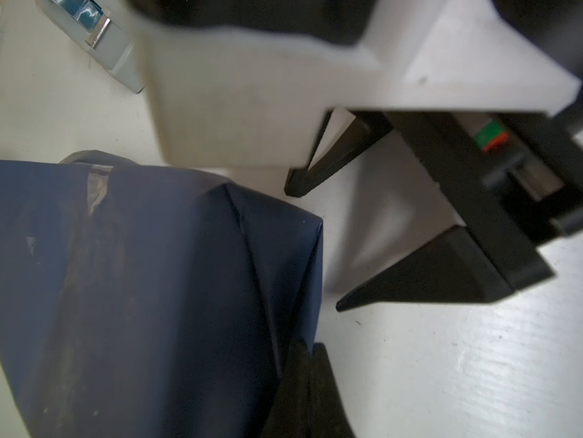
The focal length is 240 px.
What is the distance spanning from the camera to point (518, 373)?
0.386 feet

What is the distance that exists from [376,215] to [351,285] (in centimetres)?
4.5

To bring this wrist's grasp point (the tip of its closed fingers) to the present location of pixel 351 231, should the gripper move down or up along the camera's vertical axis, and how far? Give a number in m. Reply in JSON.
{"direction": "up", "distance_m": 0.043}

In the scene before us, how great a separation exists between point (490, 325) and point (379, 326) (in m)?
0.059

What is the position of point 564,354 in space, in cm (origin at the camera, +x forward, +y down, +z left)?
(11.1, 6.3, -13.7)

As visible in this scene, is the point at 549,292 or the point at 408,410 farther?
the point at 408,410

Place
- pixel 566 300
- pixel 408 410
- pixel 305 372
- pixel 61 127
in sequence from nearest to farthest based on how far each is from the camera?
pixel 305 372 → pixel 566 300 → pixel 408 410 → pixel 61 127

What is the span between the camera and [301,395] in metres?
0.068

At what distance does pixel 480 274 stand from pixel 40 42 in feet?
1.684

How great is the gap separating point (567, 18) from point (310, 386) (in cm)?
10.9

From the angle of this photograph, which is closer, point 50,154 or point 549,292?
point 549,292

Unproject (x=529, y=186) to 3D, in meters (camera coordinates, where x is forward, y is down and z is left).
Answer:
(0.060, -0.008, -0.064)

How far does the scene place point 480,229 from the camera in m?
0.063

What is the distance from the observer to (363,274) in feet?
0.500

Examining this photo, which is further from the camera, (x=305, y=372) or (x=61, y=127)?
(x=61, y=127)

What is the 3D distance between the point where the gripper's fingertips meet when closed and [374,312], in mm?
71

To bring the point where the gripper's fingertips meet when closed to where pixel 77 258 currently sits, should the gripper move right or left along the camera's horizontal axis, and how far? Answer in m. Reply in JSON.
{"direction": "left", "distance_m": 0.139}

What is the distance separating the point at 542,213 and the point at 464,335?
9.9 centimetres

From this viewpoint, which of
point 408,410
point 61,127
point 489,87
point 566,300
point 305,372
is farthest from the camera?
point 61,127

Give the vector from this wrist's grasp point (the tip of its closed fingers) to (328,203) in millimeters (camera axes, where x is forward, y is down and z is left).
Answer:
(72, -61, -19)

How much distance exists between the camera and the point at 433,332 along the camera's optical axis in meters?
0.135

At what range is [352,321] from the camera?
0.501 feet

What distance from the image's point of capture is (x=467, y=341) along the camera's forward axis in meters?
0.128

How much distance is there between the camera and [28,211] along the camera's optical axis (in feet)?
0.626

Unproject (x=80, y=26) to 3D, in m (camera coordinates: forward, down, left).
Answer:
(0.224, -0.155, 0.181)

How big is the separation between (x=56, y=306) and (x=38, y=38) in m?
0.367

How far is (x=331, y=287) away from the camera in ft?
0.522
